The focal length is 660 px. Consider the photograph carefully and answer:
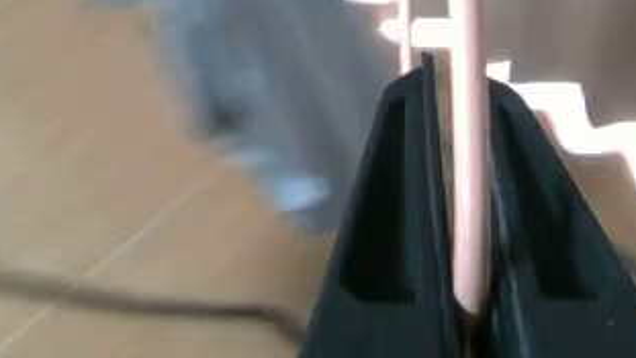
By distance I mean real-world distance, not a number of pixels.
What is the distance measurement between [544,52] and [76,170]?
943 mm

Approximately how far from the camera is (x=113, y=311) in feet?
4.061

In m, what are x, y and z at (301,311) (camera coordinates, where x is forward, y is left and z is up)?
(1.154, 0.021, -0.222)

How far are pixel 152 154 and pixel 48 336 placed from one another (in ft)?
1.228

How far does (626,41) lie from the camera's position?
0.973m

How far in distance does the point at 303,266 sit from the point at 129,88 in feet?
1.938

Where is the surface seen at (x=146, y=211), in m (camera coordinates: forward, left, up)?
(1.321, 0.317, -0.060)

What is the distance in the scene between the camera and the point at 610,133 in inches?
45.31

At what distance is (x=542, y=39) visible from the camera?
109.5cm

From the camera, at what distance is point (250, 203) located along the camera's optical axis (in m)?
1.276

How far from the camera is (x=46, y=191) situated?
1.399m

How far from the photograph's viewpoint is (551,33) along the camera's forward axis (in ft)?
3.512

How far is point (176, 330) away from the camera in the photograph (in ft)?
3.919

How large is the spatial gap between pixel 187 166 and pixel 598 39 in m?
0.800

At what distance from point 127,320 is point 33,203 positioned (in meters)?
0.343

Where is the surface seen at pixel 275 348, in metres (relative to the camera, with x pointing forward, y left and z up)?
(1.132, 0.064, -0.276)

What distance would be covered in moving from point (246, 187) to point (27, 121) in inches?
21.22

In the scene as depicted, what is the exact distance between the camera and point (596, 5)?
96.8 cm
